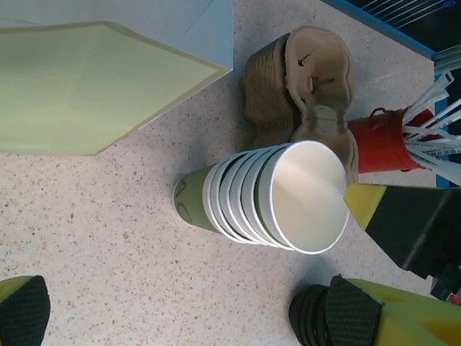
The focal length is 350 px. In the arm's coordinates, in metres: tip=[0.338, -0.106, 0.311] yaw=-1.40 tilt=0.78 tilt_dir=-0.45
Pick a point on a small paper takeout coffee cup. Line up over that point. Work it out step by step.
Small paper takeout coffee cup: pixel (190, 199)
Where the gripper would land: (42, 235)
Offset right in the picture: about 0.141 m
Offset up in the picture: about 0.040 m
Picture right, in the arm's axes = (cos(yaw), sin(yaw)) = (cos(-1.40), sin(-1.40)) = (0.170, -0.985)
Picture up, in the arm's axes = (-sin(yaw), cos(yaw)) = (0.985, 0.170)
Move = offset right * picture right + offset up * picture up = 0.141 * (0.170, -0.985) + 0.040 * (0.985, 0.170) = (0.063, -0.132) m
Goal = tip + move = (0.338, -0.106) + (0.063, -0.132) = (0.401, -0.238) m
Distance to move = sqrt(0.063^2 + (-0.132)^2) = 0.146 m
Lined up already (within 0.02 m)? 0.146 >= 0.02, so no
